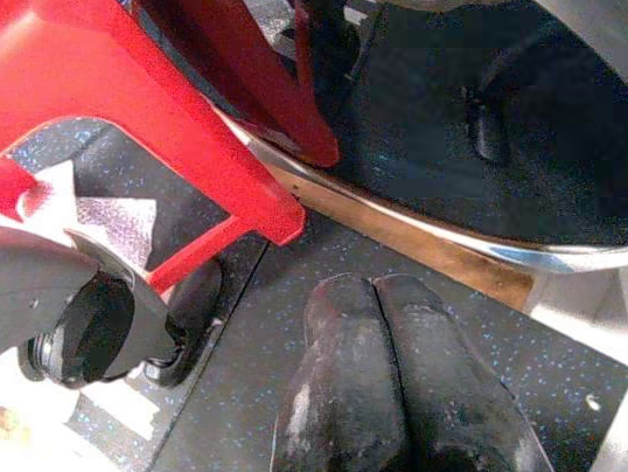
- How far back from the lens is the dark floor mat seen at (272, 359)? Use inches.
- 25.1 inches
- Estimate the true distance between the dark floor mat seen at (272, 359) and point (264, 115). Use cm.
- 33.9 centimeters
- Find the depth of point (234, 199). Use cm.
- 47.0 centimeters
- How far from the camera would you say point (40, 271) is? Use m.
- 0.261 meters
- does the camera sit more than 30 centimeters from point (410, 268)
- Yes
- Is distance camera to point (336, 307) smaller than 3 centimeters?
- No
